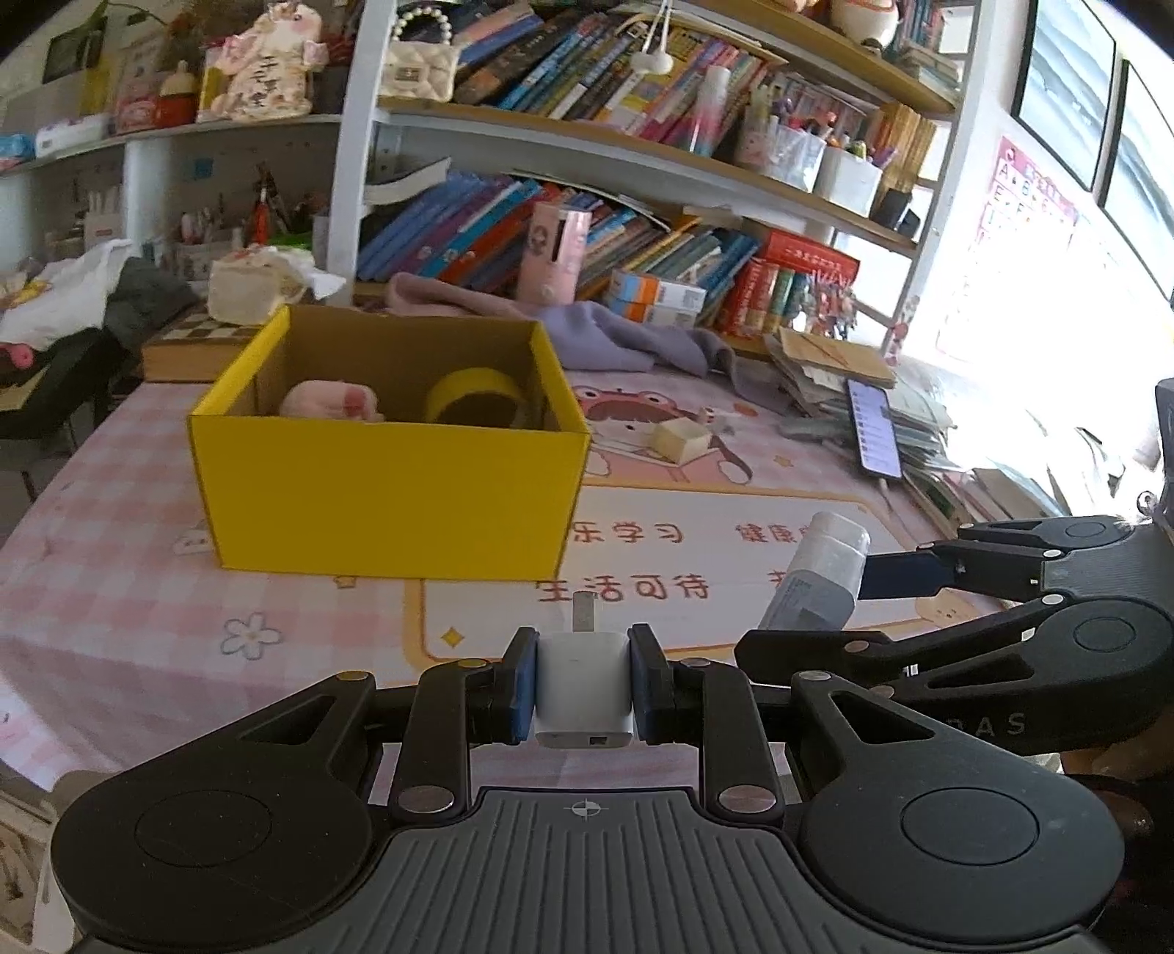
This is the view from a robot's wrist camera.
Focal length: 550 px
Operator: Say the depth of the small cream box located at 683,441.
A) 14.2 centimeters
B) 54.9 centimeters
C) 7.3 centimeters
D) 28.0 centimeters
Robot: B
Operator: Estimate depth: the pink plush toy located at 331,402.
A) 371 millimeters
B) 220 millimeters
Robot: A
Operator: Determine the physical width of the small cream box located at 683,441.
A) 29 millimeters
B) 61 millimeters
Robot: B
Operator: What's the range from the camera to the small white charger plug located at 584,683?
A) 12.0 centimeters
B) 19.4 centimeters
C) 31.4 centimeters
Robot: A
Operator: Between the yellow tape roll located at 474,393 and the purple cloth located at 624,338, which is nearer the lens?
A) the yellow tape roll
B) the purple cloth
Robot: A
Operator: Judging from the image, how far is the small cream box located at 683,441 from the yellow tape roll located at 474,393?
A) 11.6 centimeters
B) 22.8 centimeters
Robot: B
